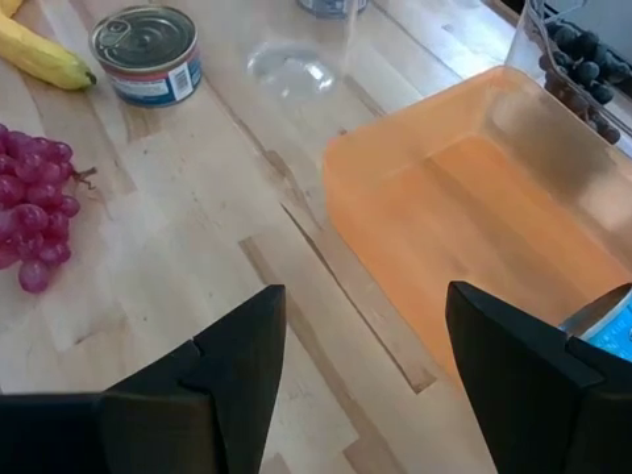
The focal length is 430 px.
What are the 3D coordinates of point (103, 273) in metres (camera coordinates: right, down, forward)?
(-0.145, 0.025, 0.300)

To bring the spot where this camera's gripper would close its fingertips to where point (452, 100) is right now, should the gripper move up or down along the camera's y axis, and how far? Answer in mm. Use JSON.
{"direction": "up", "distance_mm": 121}

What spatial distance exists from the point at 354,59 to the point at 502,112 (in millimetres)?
154

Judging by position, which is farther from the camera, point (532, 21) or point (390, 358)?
point (532, 21)

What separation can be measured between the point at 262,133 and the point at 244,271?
0.129 meters

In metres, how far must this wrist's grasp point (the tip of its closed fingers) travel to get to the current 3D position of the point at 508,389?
0.038

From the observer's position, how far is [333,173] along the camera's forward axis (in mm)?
279

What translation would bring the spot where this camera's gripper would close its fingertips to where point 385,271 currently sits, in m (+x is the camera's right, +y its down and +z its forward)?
(0.034, 0.007, 0.197)

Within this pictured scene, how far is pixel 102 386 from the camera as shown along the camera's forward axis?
0.264m

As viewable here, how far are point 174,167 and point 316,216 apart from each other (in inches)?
4.77

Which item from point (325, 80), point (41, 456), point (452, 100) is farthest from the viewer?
point (325, 80)

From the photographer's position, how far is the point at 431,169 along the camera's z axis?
35.5 cm

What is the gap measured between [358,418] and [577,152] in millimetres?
246

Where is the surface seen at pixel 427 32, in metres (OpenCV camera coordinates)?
(0.119, -0.218, 0.448)

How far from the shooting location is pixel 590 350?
0.069m

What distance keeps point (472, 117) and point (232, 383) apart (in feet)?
1.135

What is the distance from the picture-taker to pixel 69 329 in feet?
0.917

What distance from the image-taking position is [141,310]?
0.288 meters

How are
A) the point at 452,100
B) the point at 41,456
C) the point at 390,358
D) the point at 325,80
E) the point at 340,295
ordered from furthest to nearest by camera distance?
the point at 325,80, the point at 452,100, the point at 340,295, the point at 390,358, the point at 41,456

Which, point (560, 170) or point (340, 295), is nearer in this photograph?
point (340, 295)

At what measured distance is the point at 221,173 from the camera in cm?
34.5

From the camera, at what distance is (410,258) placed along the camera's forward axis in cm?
31.3

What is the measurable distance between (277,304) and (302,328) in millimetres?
197

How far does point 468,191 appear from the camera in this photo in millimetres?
345

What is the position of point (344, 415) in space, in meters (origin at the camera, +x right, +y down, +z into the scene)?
(0.017, 0.108, 0.260)

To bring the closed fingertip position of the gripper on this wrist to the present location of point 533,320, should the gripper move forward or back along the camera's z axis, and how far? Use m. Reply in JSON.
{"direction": "back", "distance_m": 0.027}

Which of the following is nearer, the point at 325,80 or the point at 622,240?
the point at 622,240
